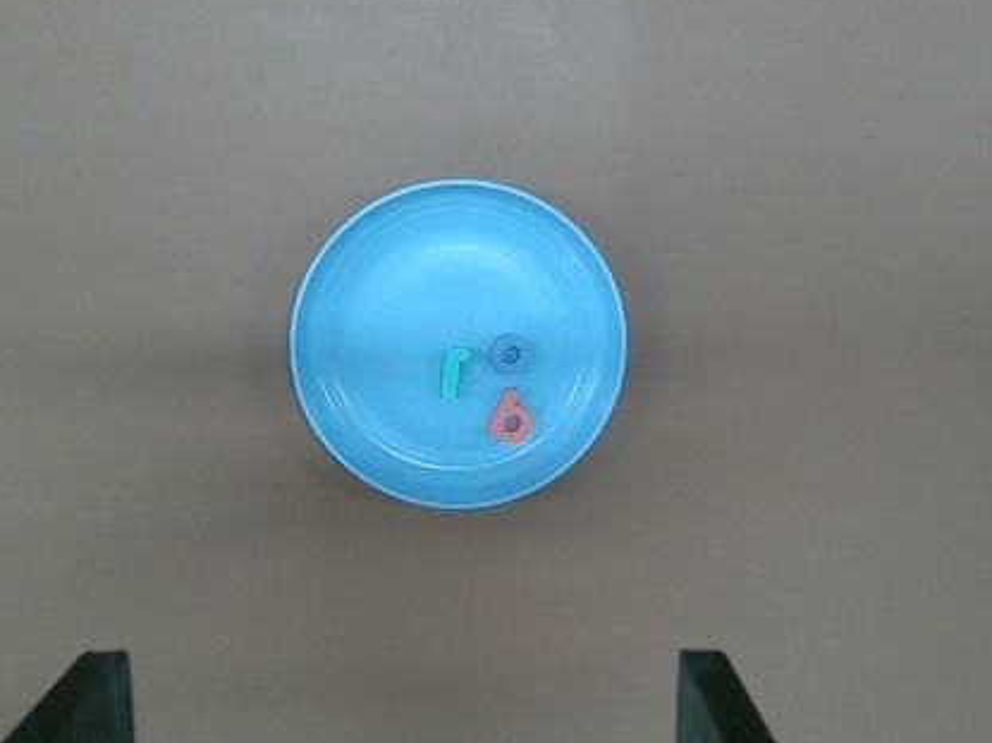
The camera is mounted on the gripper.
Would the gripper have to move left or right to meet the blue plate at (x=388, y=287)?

For the blue plate at (x=388, y=287), it's left.

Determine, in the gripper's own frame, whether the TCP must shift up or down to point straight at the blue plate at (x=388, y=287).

The gripper should go up.

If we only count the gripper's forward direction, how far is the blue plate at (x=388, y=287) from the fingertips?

Roughly 39.9 cm.

